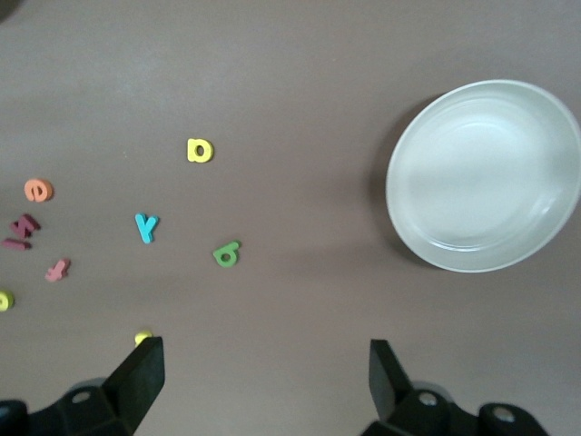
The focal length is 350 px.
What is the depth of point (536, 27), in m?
0.338
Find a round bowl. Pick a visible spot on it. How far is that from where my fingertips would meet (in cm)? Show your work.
Where the fingertips would meet: pixel (269, 347), depth ≈ 16.4 cm
Round bowl: pixel (483, 185), depth ≈ 37.7 cm
Forward = object depth − fingertip depth = 37.7 − 16.4 = 21.3 cm
Right of the fingertips ≈ 21.6 cm
Down from the fingertips ≈ -9.6 cm
Total distance = √(forward² + right² + down²) = √(21.3² + 21.6² + (-9.6)²) = 31.8 cm
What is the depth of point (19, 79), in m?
0.364
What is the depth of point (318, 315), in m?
0.430
